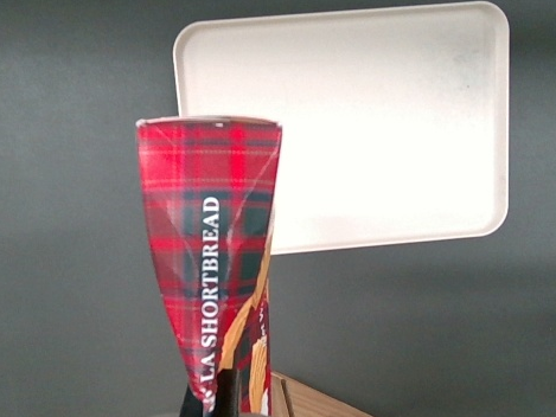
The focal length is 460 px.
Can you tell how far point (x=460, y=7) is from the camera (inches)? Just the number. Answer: 21.7
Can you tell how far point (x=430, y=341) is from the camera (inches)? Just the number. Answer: 22.9
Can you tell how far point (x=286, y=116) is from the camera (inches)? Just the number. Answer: 21.2
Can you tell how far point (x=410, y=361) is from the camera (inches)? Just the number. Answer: 22.9
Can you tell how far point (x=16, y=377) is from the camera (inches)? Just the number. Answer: 21.0
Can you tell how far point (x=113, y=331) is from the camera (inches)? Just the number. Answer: 21.3
